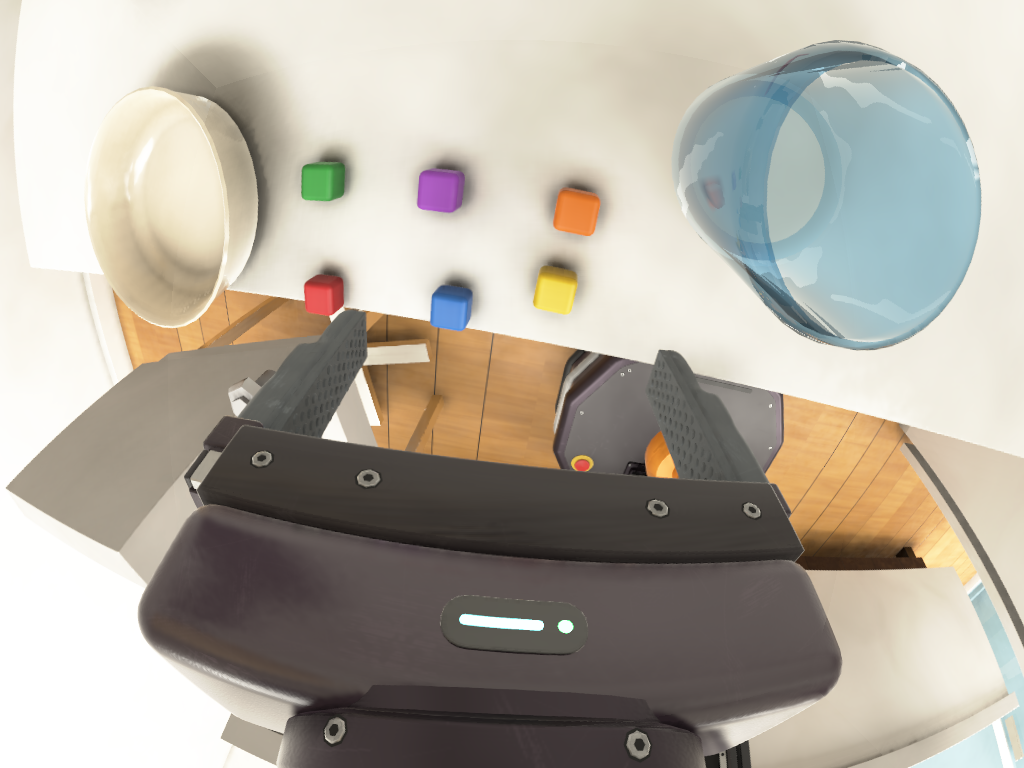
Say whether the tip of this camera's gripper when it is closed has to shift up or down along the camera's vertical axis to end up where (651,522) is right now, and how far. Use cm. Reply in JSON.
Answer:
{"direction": "down", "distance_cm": 3.6}

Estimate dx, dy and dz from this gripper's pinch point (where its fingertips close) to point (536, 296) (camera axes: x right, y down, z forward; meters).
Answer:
(0.011, -0.027, 0.029)

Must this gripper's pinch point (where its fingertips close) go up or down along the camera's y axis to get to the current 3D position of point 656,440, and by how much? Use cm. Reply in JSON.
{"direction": "down", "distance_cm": 3.9}

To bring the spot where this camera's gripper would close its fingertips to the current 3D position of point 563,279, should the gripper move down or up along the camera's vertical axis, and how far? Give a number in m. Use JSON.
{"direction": "up", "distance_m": 0.033}

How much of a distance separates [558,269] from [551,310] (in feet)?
0.064

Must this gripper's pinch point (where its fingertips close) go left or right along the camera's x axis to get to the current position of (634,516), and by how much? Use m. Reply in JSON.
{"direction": "right", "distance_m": 0.021}

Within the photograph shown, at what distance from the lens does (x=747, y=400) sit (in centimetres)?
79.0

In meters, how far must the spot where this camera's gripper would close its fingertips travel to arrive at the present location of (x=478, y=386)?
1.009

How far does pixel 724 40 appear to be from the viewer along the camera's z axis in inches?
5.16

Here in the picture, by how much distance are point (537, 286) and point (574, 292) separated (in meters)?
0.017

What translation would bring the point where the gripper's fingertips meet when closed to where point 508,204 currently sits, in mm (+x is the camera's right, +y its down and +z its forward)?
(-1, -69, 23)

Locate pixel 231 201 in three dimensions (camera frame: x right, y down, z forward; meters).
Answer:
(-0.128, -0.083, 0.159)

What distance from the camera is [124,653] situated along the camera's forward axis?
1.251 m

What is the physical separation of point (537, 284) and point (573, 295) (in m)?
0.017

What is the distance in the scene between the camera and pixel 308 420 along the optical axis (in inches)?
4.41

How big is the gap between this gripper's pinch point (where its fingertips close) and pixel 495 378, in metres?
0.985

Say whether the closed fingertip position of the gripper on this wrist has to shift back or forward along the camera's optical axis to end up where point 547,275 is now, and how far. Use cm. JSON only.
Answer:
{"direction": "forward", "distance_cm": 2.3}

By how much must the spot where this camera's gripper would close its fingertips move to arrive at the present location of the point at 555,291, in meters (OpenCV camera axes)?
(0.019, -0.029, 0.026)

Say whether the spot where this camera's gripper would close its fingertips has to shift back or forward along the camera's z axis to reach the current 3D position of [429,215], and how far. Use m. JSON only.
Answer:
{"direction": "forward", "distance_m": 0.030}

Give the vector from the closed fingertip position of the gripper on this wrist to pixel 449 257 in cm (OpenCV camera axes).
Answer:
(-3.0, -4.9, 4.0)
